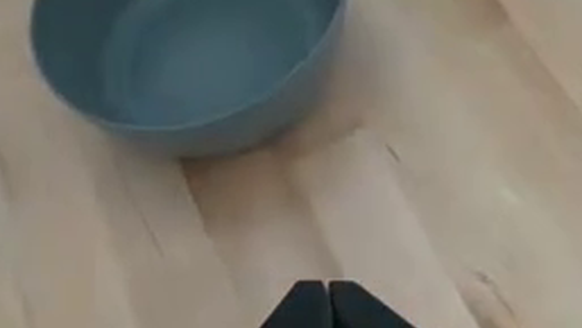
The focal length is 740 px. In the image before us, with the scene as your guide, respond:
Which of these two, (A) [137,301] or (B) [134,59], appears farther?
(B) [134,59]

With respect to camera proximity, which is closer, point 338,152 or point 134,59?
point 338,152

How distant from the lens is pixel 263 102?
32.2 cm

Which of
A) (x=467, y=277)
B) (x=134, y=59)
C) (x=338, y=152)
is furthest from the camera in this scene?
(x=134, y=59)

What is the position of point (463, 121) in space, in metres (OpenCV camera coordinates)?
(0.083, -0.021, 0.359)

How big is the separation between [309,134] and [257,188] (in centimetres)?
3.8

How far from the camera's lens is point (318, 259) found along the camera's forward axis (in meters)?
0.339

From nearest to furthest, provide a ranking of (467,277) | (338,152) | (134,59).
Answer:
(467,277) < (338,152) < (134,59)

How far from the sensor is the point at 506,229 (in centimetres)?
33.0

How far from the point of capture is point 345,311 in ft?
0.308

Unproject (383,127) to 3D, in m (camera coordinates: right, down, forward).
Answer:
(0.045, -0.018, 0.366)

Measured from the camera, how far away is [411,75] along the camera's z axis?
0.376 meters

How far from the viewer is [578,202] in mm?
330

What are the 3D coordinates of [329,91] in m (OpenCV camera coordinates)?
(0.019, -0.037, 0.381)

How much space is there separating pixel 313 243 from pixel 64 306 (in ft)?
0.407

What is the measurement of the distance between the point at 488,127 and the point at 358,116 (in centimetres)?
6.2

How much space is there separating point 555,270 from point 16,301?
25.2 cm

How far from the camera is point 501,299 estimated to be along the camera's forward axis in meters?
0.315

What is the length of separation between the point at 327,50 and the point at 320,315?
25.6 cm

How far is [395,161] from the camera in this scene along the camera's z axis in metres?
0.356

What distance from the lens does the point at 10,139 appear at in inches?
15.94

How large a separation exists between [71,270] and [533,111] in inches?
9.32

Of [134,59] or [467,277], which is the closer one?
[467,277]
